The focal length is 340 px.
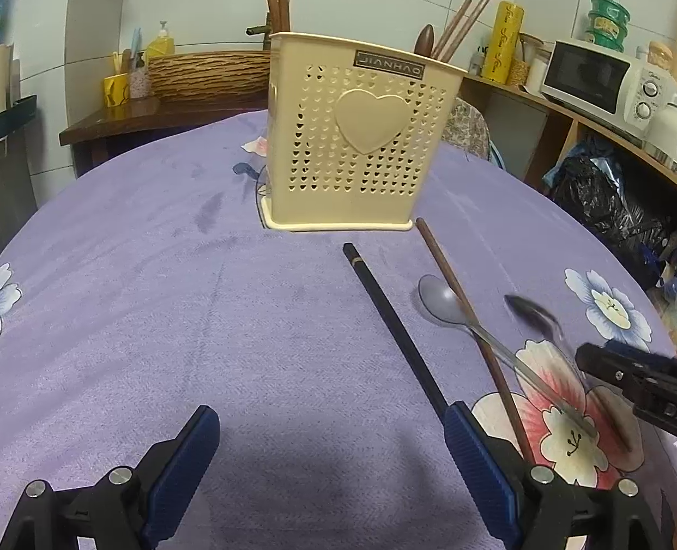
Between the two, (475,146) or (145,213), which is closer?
(145,213)

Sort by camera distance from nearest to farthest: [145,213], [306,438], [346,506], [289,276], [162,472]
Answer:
[162,472]
[346,506]
[306,438]
[289,276]
[145,213]

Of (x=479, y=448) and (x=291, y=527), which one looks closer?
(x=479, y=448)

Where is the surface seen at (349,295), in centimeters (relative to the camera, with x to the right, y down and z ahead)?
(0.7, 1.3, 21.7)

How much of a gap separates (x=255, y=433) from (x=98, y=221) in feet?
0.80

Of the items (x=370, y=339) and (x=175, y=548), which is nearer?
(x=175, y=548)

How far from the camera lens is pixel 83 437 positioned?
109 millimetres

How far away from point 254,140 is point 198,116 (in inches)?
13.99

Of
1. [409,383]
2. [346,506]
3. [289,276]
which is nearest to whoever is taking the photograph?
[346,506]

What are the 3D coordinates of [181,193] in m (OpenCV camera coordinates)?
(-0.149, -0.083, 0.292)

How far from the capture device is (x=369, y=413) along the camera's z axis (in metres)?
0.15

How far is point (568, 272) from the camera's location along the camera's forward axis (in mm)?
314

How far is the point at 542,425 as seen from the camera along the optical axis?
6.21 inches

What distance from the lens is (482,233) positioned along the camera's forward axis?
1.088 feet

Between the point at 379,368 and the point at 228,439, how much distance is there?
0.288 ft

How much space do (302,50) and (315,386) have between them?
20.0 centimetres

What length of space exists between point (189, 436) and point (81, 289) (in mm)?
166

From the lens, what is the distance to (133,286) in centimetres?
19.0

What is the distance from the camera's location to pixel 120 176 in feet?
1.03

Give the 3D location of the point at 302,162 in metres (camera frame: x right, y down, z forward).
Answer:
(-0.025, -0.083, 0.235)

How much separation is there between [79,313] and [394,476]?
0.20 metres

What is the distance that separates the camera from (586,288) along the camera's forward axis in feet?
0.97

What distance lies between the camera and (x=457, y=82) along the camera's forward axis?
0.21 m
